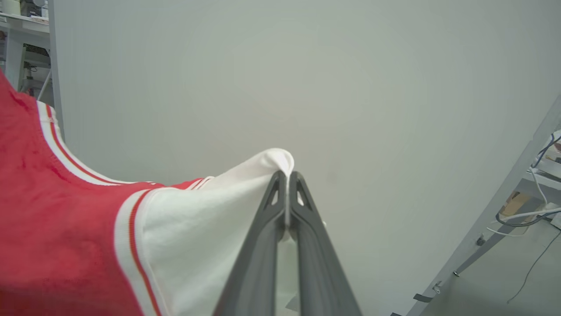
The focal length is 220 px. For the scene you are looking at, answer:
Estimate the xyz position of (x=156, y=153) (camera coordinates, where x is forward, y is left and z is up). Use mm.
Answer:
(606, 350, 10)

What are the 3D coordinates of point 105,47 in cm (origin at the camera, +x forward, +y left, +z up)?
(53.7, 45.0, 28.4)

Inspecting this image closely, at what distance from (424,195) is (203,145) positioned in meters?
0.53

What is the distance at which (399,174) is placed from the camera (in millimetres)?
457

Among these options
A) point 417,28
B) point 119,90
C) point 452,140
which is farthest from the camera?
point 119,90

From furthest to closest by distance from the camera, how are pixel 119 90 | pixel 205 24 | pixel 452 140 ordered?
pixel 119 90 > pixel 205 24 > pixel 452 140

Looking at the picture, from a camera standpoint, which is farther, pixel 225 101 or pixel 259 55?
pixel 225 101

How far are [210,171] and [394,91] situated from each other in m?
0.47

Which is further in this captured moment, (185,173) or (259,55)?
(185,173)

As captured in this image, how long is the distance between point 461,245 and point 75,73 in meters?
1.10

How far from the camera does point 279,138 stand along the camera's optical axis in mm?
497

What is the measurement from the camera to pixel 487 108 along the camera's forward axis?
38.1 centimetres

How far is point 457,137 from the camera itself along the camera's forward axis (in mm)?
408

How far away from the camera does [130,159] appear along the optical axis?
639 mm

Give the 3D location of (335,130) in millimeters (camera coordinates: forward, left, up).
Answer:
(462, -118, 57)

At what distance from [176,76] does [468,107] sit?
0.62 meters

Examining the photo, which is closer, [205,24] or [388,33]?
[388,33]

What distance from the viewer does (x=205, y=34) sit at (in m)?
0.47

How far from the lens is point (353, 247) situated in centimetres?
54.1

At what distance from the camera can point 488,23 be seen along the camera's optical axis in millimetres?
345

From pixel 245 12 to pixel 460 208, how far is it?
60.7 centimetres

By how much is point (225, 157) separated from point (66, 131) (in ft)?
1.91

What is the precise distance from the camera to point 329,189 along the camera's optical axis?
0.51 meters
